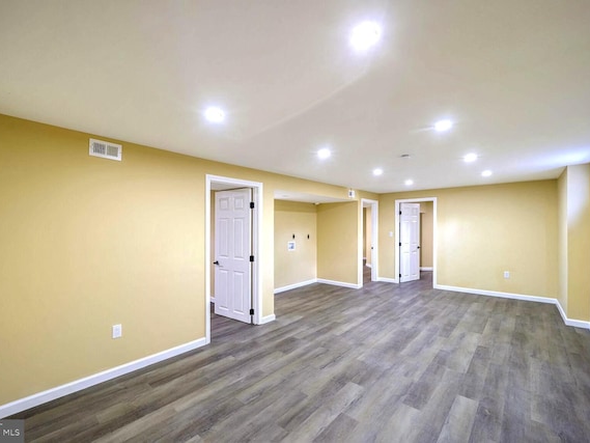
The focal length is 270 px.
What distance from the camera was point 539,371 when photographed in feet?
9.92

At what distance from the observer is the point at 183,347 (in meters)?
3.31

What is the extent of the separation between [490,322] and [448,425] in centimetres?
311

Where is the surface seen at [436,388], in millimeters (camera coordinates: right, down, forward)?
(1376, 1636, 2669)

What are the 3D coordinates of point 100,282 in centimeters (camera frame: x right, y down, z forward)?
(-200, 63, 264)

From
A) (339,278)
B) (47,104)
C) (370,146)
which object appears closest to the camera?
(47,104)

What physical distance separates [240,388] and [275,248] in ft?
12.8

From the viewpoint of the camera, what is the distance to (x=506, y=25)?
1.26 m

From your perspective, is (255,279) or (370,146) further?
(255,279)

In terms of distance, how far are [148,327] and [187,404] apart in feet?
3.45

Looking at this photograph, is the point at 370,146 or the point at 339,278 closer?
the point at 370,146

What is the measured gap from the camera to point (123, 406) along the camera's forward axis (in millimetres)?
2306

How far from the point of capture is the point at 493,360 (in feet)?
10.7

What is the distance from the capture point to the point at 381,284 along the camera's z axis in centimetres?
721

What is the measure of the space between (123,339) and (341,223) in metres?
5.37

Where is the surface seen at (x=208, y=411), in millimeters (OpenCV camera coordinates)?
(-751, 1648, 2280)

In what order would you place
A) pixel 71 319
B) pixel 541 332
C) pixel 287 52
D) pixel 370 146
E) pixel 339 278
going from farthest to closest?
pixel 339 278 → pixel 541 332 → pixel 370 146 → pixel 71 319 → pixel 287 52

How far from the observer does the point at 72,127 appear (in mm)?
2413

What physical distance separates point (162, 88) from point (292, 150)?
68.2 inches

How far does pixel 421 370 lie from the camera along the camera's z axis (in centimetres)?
300

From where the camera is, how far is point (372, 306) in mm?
5328

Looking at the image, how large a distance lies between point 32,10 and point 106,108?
39.7 inches

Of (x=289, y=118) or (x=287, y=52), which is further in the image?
(x=289, y=118)
